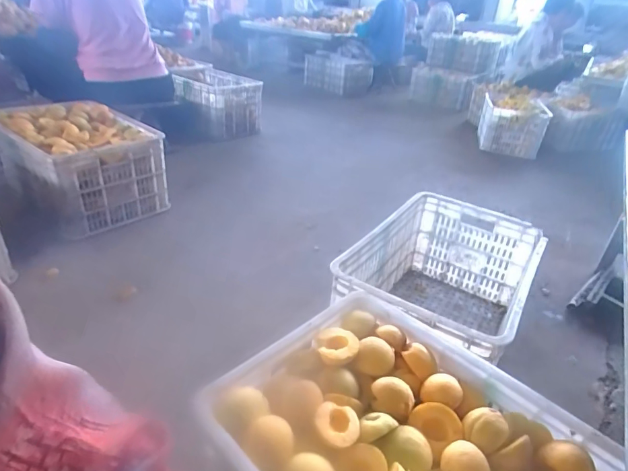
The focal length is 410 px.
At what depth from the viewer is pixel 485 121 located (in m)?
2.344

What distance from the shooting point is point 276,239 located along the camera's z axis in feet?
4.590

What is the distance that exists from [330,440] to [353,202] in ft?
3.897

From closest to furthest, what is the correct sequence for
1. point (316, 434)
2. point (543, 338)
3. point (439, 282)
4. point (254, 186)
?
point (316, 434) → point (543, 338) → point (439, 282) → point (254, 186)

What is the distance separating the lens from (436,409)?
1.862 ft

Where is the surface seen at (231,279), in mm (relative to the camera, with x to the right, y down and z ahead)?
(-232, 126, 1198)

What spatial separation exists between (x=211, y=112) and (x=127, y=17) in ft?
1.900

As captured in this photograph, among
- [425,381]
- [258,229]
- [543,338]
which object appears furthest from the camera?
[258,229]

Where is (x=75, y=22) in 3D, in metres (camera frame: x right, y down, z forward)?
(-0.821, -0.736, 1.489)

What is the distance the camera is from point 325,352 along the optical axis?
2.051 ft

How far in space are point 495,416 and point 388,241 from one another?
0.515 metres

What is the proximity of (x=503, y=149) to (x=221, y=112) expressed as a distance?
1671mm

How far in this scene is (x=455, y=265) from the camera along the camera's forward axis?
1194mm

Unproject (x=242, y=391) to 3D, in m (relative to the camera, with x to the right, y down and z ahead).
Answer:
(-0.093, 0.207, 0.554)

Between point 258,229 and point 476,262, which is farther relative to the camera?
point 258,229

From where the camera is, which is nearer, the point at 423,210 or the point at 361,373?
the point at 361,373

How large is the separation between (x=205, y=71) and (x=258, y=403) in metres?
2.075

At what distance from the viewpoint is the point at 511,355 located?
1097 mm

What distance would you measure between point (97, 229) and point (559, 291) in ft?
4.861

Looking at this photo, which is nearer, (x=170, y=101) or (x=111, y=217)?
(x=111, y=217)

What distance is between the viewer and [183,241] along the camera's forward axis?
1.358 metres

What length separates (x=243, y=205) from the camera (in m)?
1.583

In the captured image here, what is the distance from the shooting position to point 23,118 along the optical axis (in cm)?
138.4
